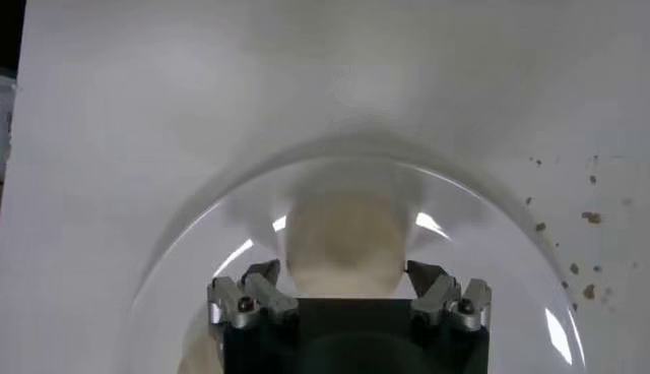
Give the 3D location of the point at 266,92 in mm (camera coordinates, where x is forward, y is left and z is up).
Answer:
(256, 48, 73)

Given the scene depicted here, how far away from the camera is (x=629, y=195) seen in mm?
256

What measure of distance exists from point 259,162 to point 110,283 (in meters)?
0.143

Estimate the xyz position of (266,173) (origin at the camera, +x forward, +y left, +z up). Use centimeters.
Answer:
(22.7, 4.2, 1.0)

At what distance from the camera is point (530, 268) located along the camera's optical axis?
23.1cm

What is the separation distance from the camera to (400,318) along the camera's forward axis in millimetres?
152

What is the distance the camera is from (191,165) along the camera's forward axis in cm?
25.2

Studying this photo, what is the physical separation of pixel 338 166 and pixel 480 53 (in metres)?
0.149

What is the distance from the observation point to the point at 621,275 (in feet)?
0.831

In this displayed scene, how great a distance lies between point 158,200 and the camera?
25.0 centimetres

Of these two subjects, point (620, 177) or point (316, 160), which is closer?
point (316, 160)

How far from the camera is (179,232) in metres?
0.249

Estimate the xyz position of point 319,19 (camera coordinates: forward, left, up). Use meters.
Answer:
(0.260, 0.007, 0.132)

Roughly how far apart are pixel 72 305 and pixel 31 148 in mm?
122

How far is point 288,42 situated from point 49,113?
0.628 feet

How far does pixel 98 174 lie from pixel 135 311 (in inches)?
4.26

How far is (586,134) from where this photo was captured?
0.848 ft

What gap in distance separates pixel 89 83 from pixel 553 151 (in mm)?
363

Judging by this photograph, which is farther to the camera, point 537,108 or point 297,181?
point 537,108

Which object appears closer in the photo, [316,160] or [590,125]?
[316,160]

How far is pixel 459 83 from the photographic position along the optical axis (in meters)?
0.259
